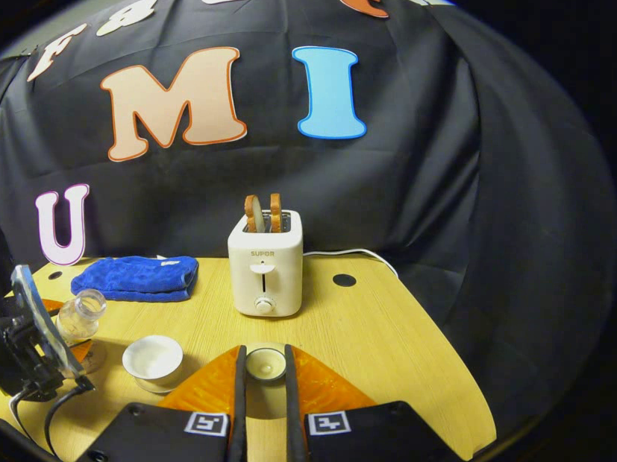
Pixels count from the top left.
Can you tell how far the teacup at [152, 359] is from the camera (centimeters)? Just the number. 22.3
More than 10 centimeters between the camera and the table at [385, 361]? yes
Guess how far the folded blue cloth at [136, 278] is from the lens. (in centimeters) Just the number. 45.2
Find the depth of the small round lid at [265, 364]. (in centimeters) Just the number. 11.9
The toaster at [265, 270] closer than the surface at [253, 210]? yes
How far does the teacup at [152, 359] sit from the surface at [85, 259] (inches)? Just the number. 25.6
